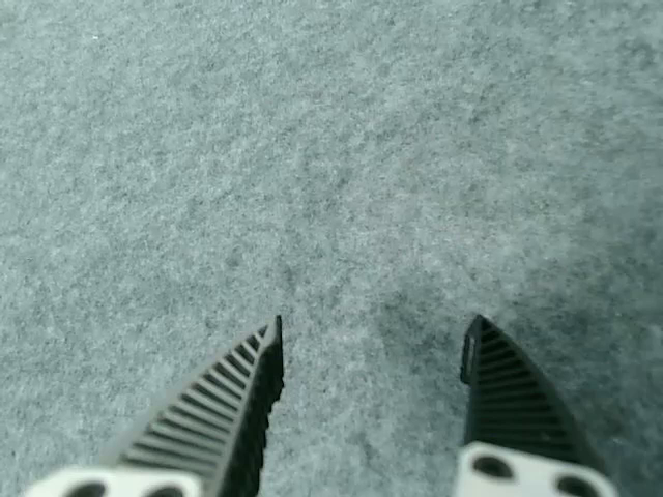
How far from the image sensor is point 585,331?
14.8 cm

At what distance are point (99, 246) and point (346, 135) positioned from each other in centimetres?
14.2

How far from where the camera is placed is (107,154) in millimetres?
274

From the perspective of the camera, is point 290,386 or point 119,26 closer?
point 290,386

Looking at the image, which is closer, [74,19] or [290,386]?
[290,386]

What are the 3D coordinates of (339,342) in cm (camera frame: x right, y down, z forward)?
(0.4, 3.5, 17.7)

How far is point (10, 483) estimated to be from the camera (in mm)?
208

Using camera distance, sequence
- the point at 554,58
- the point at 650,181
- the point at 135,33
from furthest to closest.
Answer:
the point at 135,33 → the point at 554,58 → the point at 650,181

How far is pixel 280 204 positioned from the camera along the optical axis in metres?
0.212

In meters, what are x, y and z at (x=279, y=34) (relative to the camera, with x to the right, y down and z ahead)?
(-0.027, -0.118, 0.258)

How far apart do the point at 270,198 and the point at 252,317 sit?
56mm

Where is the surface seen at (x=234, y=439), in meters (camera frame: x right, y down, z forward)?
(-0.017, 0.034, 0.084)

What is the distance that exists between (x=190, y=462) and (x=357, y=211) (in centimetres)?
13.2

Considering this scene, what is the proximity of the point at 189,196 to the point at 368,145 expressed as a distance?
0.311 ft

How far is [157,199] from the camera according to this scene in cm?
24.3

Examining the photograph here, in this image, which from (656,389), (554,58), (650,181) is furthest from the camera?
(554,58)

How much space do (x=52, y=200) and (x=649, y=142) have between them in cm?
29.8

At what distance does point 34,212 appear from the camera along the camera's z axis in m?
0.279

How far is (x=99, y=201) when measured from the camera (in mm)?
260

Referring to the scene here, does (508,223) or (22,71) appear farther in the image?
(22,71)

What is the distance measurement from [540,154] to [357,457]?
12.8 cm

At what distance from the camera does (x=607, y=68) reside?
18.0cm

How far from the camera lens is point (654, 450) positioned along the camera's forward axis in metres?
0.130
